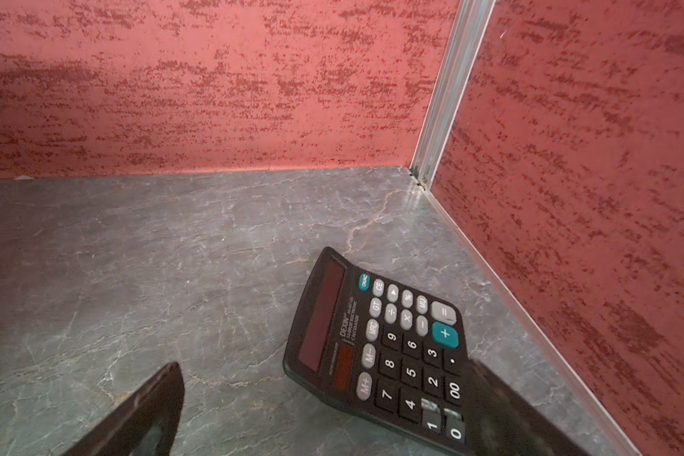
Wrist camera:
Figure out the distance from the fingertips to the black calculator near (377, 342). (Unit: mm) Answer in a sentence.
The fingertips are 149 mm from the black calculator near (377, 342).
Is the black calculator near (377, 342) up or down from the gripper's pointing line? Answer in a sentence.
In the tool frame, pointing straight at the black calculator near (377, 342) requires the gripper to move down.
